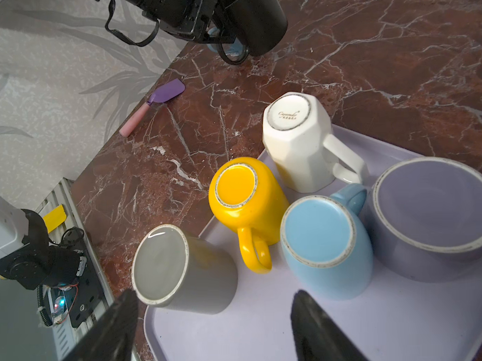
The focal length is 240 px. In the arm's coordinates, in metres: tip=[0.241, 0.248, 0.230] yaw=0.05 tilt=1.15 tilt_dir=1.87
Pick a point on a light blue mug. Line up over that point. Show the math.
Light blue mug: pixel (327, 250)
Spot straight below the gripper: (308, 326)
Offset right in the image ≈ 0.042 m
Offset up in the image ≈ 0.042 m
Image right, in the arm's axes = (cos(yaw), sin(yaw)) = (cos(0.05), sin(0.05)) = (0.999, 0.050)
Image up, in the arm's axes = (-sin(yaw), cos(yaw)) = (-0.050, 0.999)
Move = offset right * image right + offset up * image up = 0.042 * (0.999, 0.050) + 0.042 * (-0.050, 0.999) = (0.040, 0.044) m
Target = tip + move = (0.241, 0.248) + (0.040, 0.044) = (0.281, 0.292) m
Length of the move = sqrt(0.040^2 + 0.044^2) = 0.059 m
Lined up before moving (within 0.02 m)? 0.059 >= 0.02, so no
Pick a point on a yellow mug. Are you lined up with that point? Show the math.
Yellow mug: pixel (248, 201)
Spot straight below the gripper: (308, 326)
Offset right in the image ≈ -0.019 m
Offset up in the image ≈ 0.099 m
Image right, in the arm's axes = (cos(yaw), sin(yaw)) = (cos(0.05), sin(0.05)) = (0.999, 0.050)
Image up, in the arm's axes = (-sin(yaw), cos(yaw)) = (-0.050, 0.999)
Move = offset right * image right + offset up * image up = -0.019 * (0.999, 0.050) + 0.099 * (-0.050, 0.999) = (-0.024, 0.098) m
Target = tip + move = (0.241, 0.248) + (-0.024, 0.098) = (0.217, 0.346) m
Length of the move = sqrt((-0.024)^2 + 0.098^2) = 0.101 m
Lined up (within 0.02 m)? 0.101 >= 0.02, so no
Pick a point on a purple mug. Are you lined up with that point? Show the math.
Purple mug: pixel (436, 222)
Spot straight below the gripper: (308, 326)
Offset right in the image ≈ 0.120 m
Offset up in the image ≈ 0.054 m
Image right, in the arm's axes = (cos(yaw), sin(yaw)) = (cos(0.05), sin(0.05)) = (0.999, 0.050)
Image up, in the arm's axes = (-sin(yaw), cos(yaw)) = (-0.050, 0.999)
Move = offset right * image right + offset up * image up = 0.120 * (0.999, 0.050) + 0.054 * (-0.050, 0.999) = (0.117, 0.060) m
Target = tip + move = (0.241, 0.248) + (0.117, 0.060) = (0.358, 0.308) m
Length of the move = sqrt(0.117^2 + 0.060^2) = 0.131 m
Lined up (within 0.02 m)? 0.131 >= 0.02, so no
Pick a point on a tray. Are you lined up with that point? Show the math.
Tray: pixel (418, 327)
Spot straight below the gripper: (308, 326)
Offset right in the image ≈ 0.095 m
Offset up in the image ≈ -0.004 m
Image right, in the arm's axes = (cos(yaw), sin(yaw)) = (cos(0.05), sin(0.05)) = (0.999, 0.050)
Image up, in the arm's axes = (-sin(yaw), cos(yaw)) = (-0.050, 0.999)
Move = offset right * image right + offset up * image up = 0.095 * (0.999, 0.050) + (-0.004) * (-0.050, 0.999) = (0.095, 0.001) m
Target = tip + move = (0.241, 0.248) + (0.095, 0.001) = (0.336, 0.249) m
Length of the move = sqrt(0.095^2 + 0.001^2) = 0.095 m
Lined up (within 0.02 m)? 0.095 >= 0.02, so no
